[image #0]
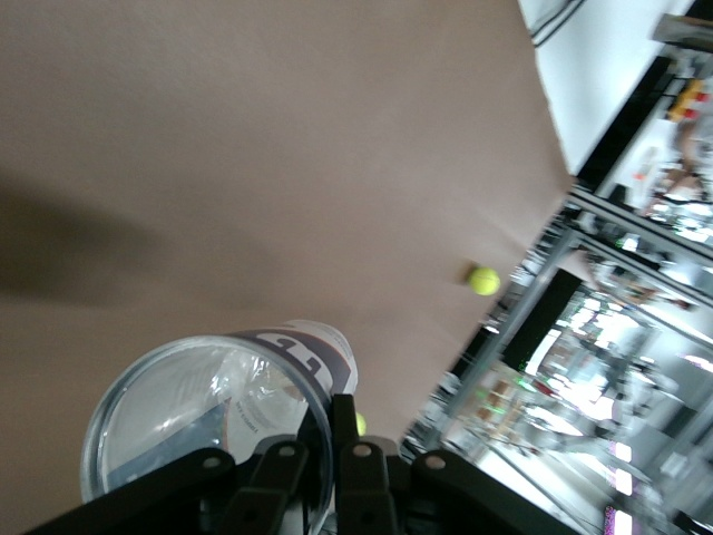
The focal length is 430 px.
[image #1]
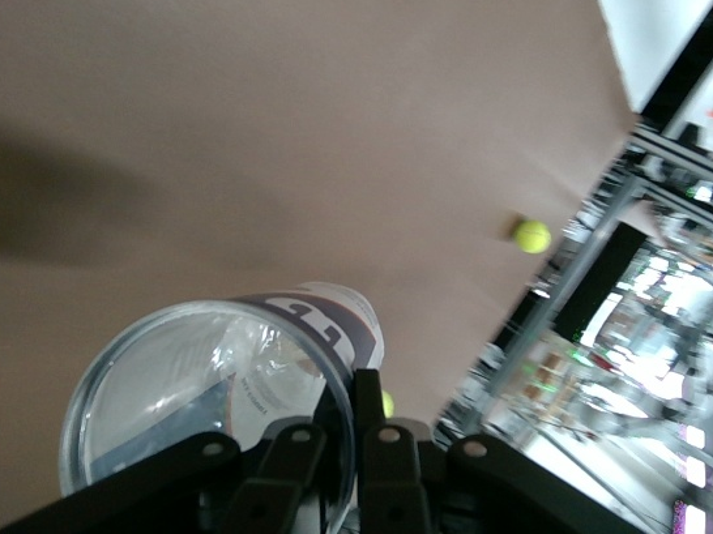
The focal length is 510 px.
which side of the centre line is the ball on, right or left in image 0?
right
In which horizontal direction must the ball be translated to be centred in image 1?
left
